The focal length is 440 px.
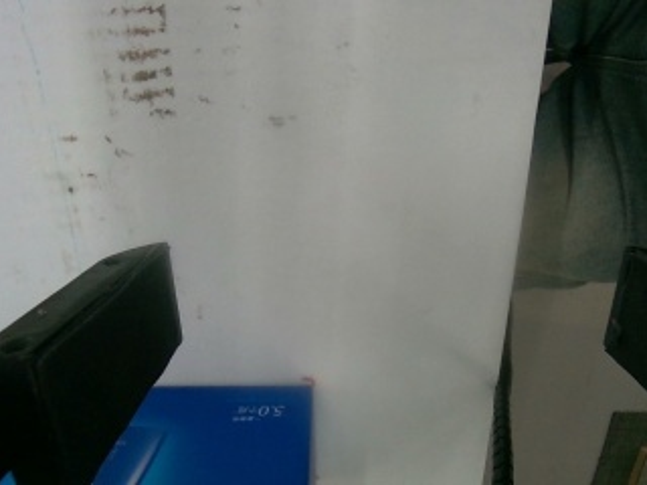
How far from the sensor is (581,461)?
120.0 centimetres

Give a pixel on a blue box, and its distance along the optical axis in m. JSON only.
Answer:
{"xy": [223, 433], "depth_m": 0.286}

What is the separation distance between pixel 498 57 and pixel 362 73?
0.268 ft

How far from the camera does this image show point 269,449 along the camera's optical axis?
0.274 m

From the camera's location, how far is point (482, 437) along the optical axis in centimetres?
34.7

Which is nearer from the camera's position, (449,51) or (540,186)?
(449,51)

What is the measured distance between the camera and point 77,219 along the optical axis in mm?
289

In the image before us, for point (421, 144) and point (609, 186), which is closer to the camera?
point (421, 144)

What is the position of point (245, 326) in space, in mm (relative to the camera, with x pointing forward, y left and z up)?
(314, 54, -59)

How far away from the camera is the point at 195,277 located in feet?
0.990

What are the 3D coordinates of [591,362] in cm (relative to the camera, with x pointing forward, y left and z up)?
(109.6, -69.7, -31.3)

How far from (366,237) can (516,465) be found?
1.225m

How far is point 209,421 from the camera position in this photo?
296 mm

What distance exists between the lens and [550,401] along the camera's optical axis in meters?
1.132

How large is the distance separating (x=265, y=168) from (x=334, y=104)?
58mm

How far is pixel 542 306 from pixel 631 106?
774 mm

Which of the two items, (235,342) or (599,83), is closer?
(235,342)

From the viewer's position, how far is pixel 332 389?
33.1cm
